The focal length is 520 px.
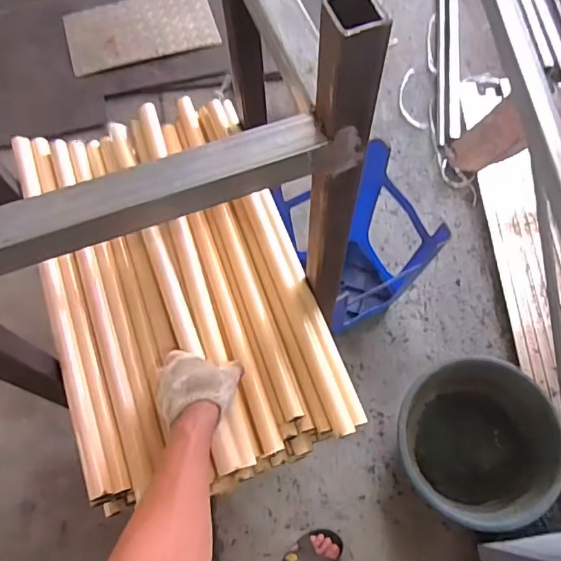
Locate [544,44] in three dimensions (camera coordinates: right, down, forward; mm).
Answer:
(923, -822, 1764)

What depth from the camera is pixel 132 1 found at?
1900 mm

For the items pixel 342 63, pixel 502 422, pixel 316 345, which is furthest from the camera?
pixel 502 422

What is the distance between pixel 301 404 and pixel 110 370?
0.870 ft

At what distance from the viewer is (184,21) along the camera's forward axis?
1848mm

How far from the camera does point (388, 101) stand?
1.759 m

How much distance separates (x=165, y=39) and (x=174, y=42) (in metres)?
0.030

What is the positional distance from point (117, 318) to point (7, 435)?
34.94 inches

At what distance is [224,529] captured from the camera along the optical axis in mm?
1264

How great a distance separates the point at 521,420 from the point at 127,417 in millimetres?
1004

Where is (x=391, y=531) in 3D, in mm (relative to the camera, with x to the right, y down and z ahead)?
(280, 630, 1290)

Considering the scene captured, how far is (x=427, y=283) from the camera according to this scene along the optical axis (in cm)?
152.3

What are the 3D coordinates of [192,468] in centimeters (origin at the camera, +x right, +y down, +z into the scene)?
(-8.2, 17.8, 49.3)

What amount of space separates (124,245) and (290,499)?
84.2 centimetres

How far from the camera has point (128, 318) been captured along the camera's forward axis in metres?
0.764

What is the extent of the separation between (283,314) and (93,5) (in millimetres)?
1662

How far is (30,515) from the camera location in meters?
1.329

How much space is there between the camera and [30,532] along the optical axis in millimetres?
1300

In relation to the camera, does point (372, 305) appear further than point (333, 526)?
Yes

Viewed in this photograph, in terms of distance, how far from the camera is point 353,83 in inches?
15.39

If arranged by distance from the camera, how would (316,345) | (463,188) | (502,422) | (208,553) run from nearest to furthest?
(208,553), (316,345), (502,422), (463,188)

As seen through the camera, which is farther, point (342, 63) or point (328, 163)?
point (328, 163)

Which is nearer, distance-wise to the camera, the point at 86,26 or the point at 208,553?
the point at 208,553
